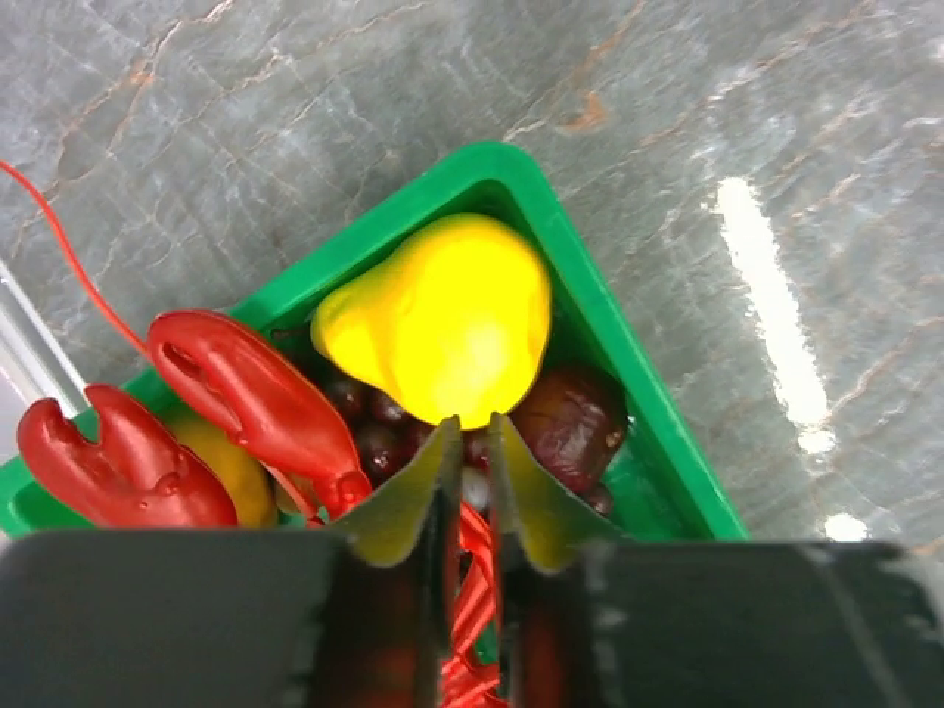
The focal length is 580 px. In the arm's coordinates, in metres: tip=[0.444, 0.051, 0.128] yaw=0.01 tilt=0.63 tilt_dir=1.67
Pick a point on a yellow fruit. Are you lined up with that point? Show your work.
Yellow fruit: pixel (444, 325)
Going straight down, the gripper lands at: (484, 379)
Gap right in the image ≈ -0.013 m
Gap up in the image ≈ 0.018 m
Image right, in the arm's axes = (cos(yaw), sin(yaw)) = (cos(0.01), sin(0.01)) = (1.000, 0.010)
Image up, in the arm's axes = (-sin(yaw), cos(yaw)) = (-0.010, 1.000)
Move = gap right · image right + gap up · image up = -0.013 · (1.000, 0.010) + 0.018 · (-0.010, 1.000) = (-0.013, 0.018) m
Goal = tip + move = (0.444, 0.051) + (-0.013, 0.018) = (0.431, 0.069) m
Distance to move = √((-0.013)² + 0.018²) = 0.022 m
Lined up (within 0.02 m)? 0.022 ≥ 0.02, so no
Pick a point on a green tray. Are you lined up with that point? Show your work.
Green tray: pixel (496, 170)
Going straight down, the gripper lands at: (484, 379)
Gap right in the image ≈ 0.004 m
Gap up in the image ≈ 0.066 m
Image right, in the arm's axes = (cos(yaw), sin(yaw)) = (cos(0.01), sin(0.01)) = (1.000, 0.010)
Image up, in the arm's axes = (-sin(yaw), cos(yaw)) = (-0.010, 1.000)
Move = gap right · image right + gap up · image up = 0.004 · (1.000, 0.010) + 0.066 · (-0.010, 1.000) = (0.003, 0.066) m
Goal = tip + move = (0.444, 0.051) + (0.003, 0.066) = (0.447, 0.117) m
Distance to move = √(0.003² + 0.066²) = 0.066 m
Lined up (within 0.02 m)? 0.066 ≥ 0.02, so no
